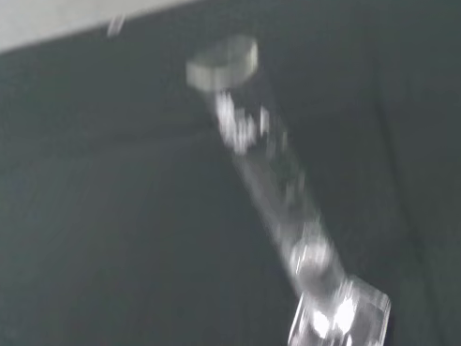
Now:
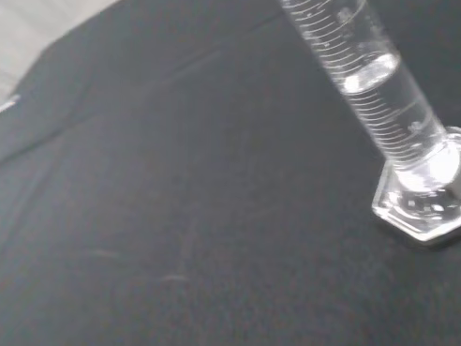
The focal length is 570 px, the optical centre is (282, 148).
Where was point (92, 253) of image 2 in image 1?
[6, 335]
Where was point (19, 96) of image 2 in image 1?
out of view
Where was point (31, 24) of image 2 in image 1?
out of view
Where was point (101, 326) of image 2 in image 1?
out of view
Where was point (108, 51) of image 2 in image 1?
[11, 101]
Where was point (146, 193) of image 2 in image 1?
[65, 281]
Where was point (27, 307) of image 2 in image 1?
out of view
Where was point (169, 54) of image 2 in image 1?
[85, 128]
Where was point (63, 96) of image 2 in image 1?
out of view
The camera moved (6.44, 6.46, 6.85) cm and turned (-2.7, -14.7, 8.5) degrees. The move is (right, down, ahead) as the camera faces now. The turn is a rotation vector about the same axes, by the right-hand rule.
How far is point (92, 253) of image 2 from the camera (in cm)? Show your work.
Match in image 1: (6, 335)
Lens distortion: small
Without the rotation = (6, 335) rotated by (2.7, 14.7, -8.5) degrees = (197, 317)
Disparity in x = 197 - 92 = 105 px
Pixels from centre = 197 - 282 = -85 px
Depth = (focal length × move right - pixels from centre × move ahead) / disparity = (570 × 6.44 - (-85) × 6.85) / 105 = (3670.8 - (-582.25)) / 105 = 4253.05 / 105 = 40.5 cm
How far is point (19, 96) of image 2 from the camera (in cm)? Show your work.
Match in image 1: out of view, so can't triangulate
Depth by eye ≈ 81.1 cm
